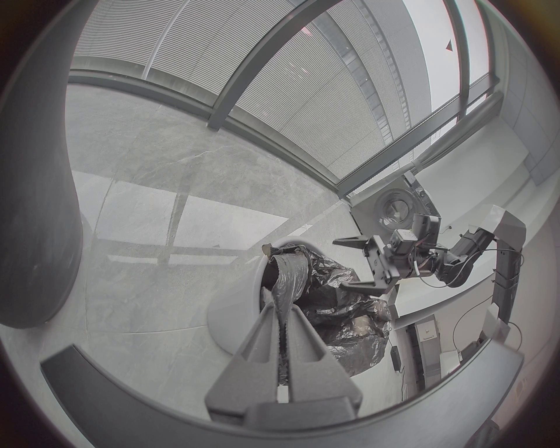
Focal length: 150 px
**How far back from the lens is the point at [372, 257], in cm? Leave out the unit.**
25.6

**From the point at [372, 257], how far is the point at [400, 312], in cm? Leave out the unit.**
136.7

**Depth estimate for the point at [208, 196], please. Measure in cm. Leave out the unit.**
46.0

